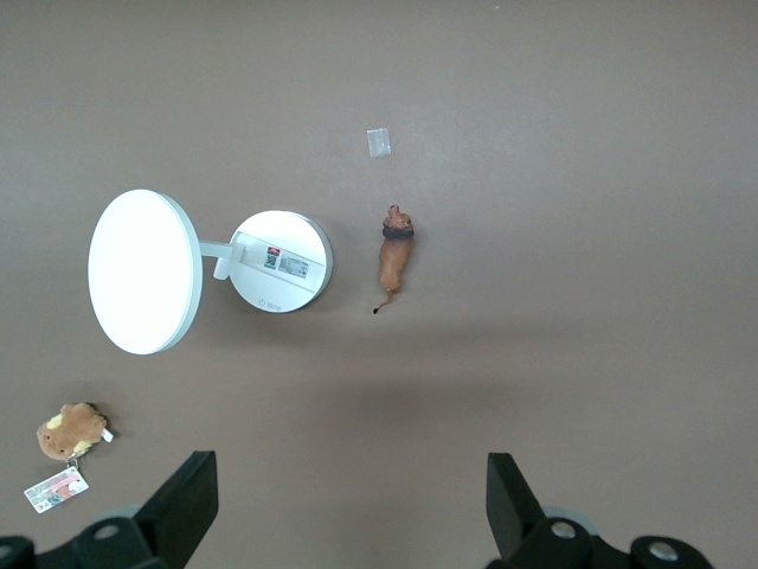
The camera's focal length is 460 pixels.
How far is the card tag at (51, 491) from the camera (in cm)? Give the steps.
Physical size ≈ 8.2 cm
Opposite edges: (30, 503), (82, 476)
Apparent size = √((82 − 30)² + (503 − 476)²) = 59 px
Depth = focal length × physical size / apparent size = 460 × 8.2 / 59 = 63.9 cm
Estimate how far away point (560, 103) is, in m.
0.508
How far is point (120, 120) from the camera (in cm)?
55.1
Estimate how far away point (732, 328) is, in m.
0.525
